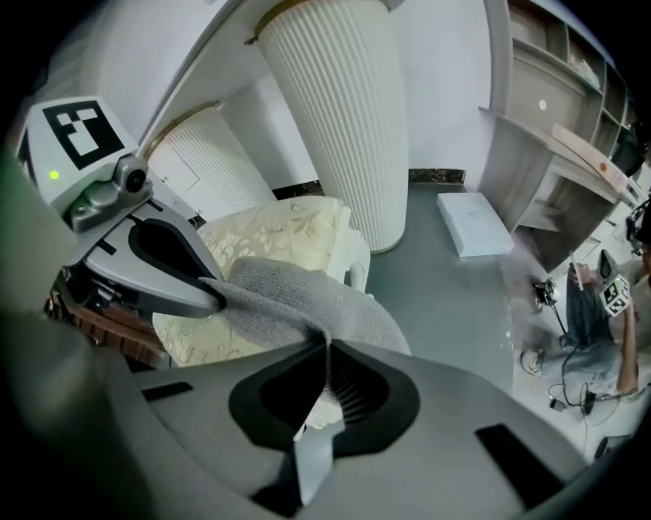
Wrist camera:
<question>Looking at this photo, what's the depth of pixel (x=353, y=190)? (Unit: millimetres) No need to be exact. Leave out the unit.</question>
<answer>401</answer>
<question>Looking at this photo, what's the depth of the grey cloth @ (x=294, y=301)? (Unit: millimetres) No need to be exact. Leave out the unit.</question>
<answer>117</answer>
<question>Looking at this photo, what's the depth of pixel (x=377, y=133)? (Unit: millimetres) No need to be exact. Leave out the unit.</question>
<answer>261</answer>
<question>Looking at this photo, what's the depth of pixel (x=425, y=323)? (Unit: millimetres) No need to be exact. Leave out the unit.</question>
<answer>430</answer>
